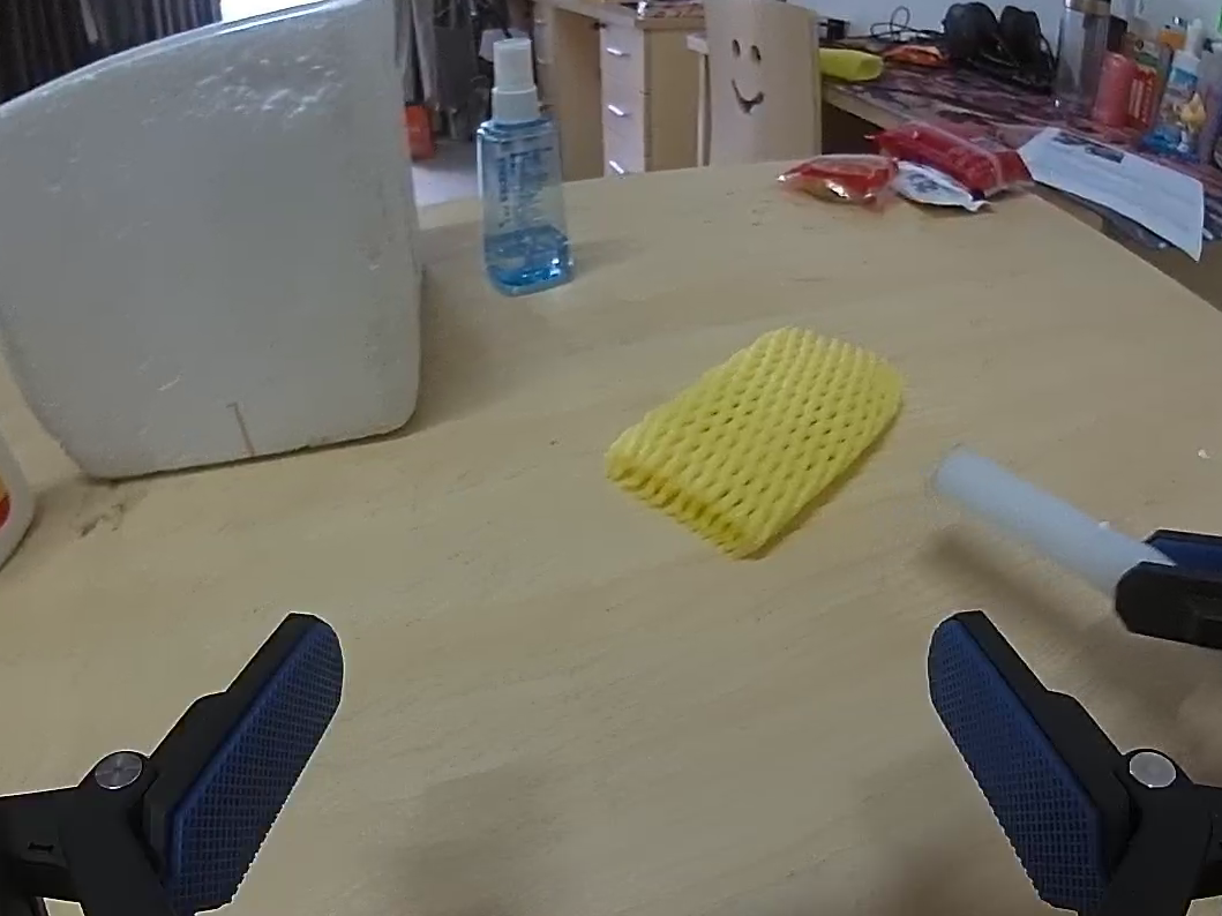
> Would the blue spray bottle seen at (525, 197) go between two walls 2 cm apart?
no
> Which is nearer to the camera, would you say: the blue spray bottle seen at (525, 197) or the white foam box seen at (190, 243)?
white foam box
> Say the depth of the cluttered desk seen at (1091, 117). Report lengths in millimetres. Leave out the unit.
797
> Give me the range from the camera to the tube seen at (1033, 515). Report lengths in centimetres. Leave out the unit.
17.1
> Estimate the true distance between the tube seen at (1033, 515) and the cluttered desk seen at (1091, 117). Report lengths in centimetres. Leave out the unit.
94.4
